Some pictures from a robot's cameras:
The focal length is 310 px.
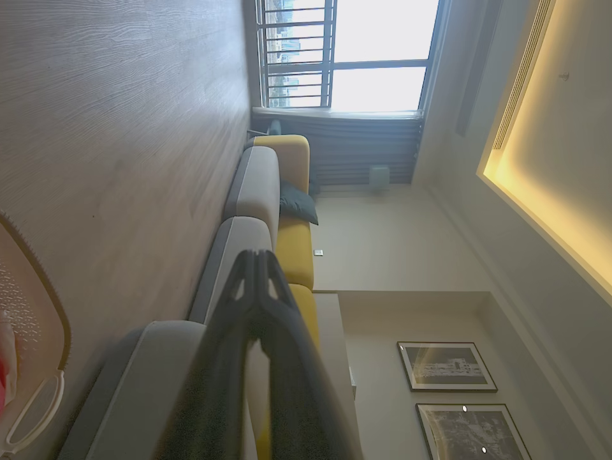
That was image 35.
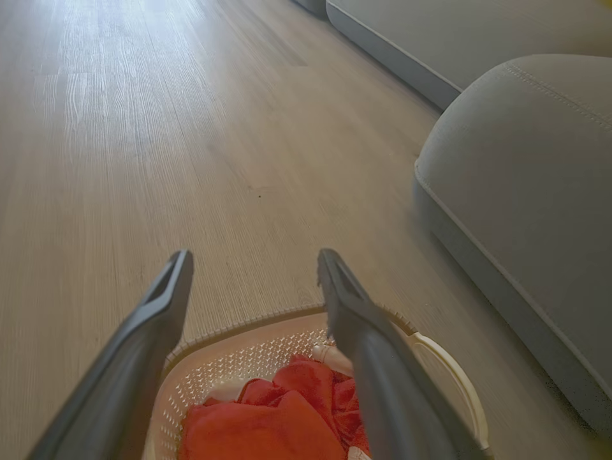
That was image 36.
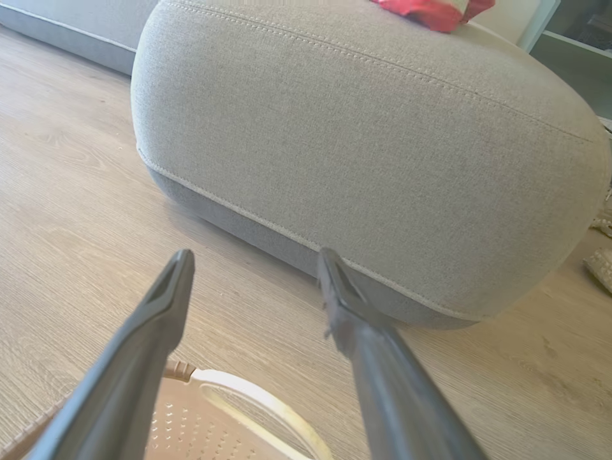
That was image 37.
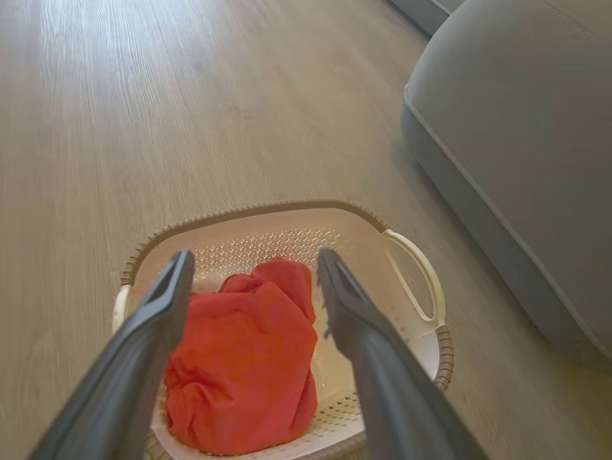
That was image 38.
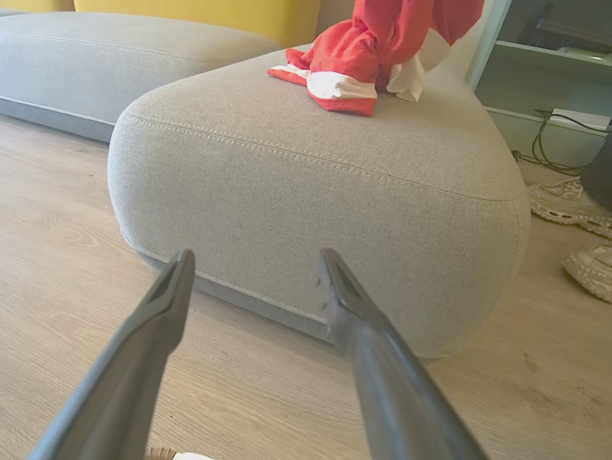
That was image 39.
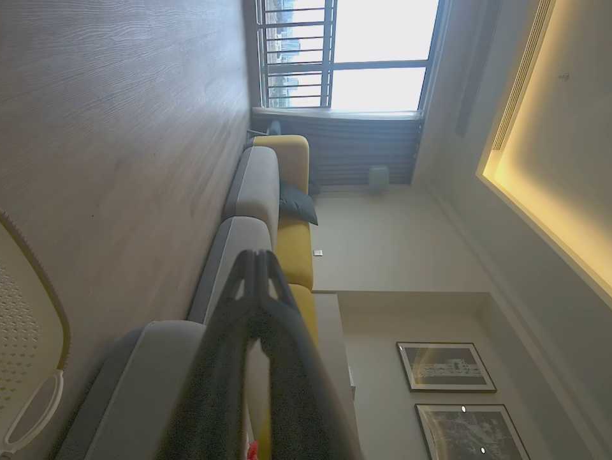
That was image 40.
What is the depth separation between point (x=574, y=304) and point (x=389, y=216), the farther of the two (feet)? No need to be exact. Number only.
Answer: 4
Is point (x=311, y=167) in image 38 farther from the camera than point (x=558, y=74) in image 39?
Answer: No
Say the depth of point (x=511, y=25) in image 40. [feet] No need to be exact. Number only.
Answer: 10
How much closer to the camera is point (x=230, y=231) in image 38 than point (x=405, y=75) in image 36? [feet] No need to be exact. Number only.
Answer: 3
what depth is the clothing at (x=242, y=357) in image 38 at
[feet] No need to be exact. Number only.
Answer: 1
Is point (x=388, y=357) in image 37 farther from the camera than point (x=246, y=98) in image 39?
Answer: No
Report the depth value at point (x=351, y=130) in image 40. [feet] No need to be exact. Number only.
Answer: 13
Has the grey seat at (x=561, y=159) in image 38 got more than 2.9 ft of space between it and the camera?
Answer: No
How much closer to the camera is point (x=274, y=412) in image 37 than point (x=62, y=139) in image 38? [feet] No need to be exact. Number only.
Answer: 1
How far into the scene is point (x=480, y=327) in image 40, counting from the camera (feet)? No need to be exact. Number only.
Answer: 10
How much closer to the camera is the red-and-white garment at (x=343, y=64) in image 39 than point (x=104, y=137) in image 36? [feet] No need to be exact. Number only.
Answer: 1
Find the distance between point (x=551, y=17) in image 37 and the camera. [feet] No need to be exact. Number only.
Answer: 4
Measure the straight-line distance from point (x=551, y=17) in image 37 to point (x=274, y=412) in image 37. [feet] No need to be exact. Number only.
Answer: 5
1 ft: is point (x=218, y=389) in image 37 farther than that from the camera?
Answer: No
